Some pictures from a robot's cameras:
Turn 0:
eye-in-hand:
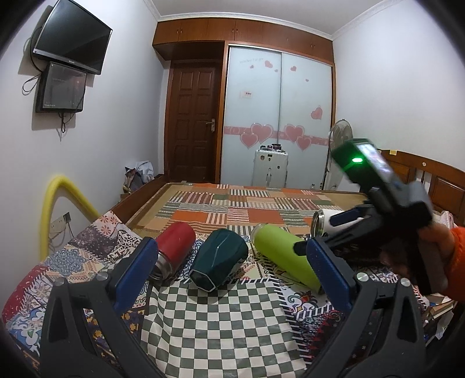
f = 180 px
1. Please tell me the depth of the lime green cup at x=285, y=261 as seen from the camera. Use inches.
About 10.1 inches
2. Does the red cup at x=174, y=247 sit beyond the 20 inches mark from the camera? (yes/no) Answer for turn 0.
No
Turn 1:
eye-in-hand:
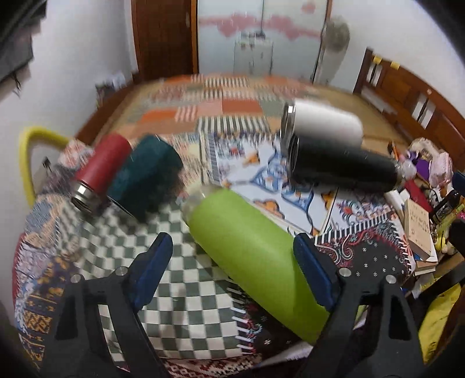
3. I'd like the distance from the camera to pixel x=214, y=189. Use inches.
About 6.2 inches
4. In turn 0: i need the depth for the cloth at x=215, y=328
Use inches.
About 6.5 inches
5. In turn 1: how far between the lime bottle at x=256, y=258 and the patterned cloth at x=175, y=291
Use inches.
About 3.7 inches
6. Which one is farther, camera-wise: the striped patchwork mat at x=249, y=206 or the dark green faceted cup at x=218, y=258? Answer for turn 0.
The striped patchwork mat
